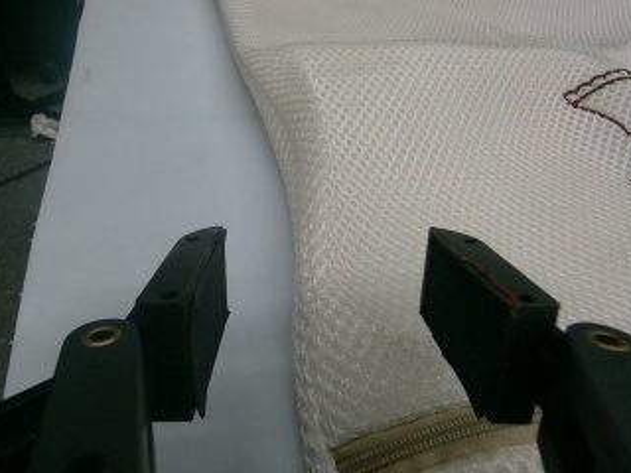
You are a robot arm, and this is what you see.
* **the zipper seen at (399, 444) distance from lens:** 0.114 m
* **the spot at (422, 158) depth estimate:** 0.197 m
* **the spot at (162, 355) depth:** 0.071 m
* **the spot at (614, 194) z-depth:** 0.198 m
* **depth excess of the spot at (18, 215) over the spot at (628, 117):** 0.730 m
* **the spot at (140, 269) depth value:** 0.142 m
